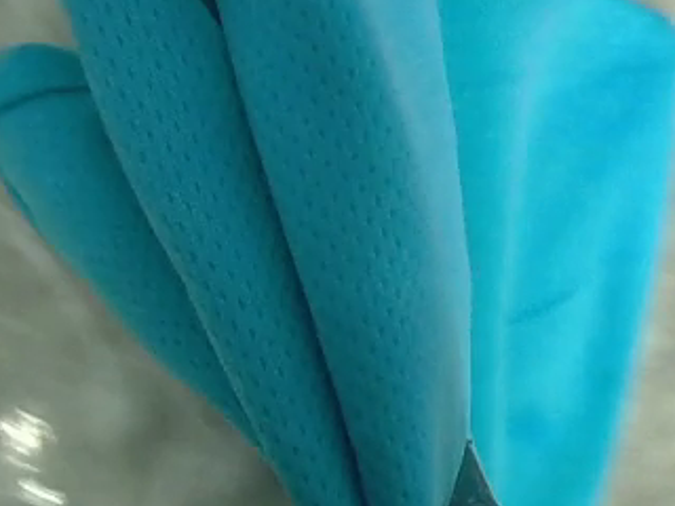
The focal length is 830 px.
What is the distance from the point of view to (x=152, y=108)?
0.281 feet

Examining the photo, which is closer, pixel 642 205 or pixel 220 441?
pixel 220 441

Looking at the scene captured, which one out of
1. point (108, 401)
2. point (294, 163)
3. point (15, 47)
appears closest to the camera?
point (294, 163)

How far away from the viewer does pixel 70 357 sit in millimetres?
211

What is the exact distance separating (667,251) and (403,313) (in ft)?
0.750

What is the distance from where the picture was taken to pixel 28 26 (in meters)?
0.195

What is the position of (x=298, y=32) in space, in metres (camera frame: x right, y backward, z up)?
(-0.003, -0.085, 0.021)

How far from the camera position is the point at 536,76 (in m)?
0.239

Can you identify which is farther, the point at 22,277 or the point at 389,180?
the point at 22,277

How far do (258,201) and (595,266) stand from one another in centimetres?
19.8

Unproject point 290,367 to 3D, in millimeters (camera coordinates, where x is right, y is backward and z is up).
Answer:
(-5, -86, -12)

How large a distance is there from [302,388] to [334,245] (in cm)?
1.5

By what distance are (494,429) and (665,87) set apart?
12.3 centimetres

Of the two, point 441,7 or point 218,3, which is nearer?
point 218,3

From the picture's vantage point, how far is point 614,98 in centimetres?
25.5

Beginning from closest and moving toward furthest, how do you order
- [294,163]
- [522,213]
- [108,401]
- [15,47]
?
[294,163], [15,47], [108,401], [522,213]

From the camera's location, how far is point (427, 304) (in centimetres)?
9.0

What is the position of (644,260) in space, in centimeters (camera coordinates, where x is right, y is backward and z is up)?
(10.3, -27.0, -0.2)

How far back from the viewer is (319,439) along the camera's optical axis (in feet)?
0.282

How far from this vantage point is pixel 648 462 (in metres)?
0.306

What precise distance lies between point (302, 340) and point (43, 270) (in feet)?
0.442

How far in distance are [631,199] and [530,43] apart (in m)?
0.065

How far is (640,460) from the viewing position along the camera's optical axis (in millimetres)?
303
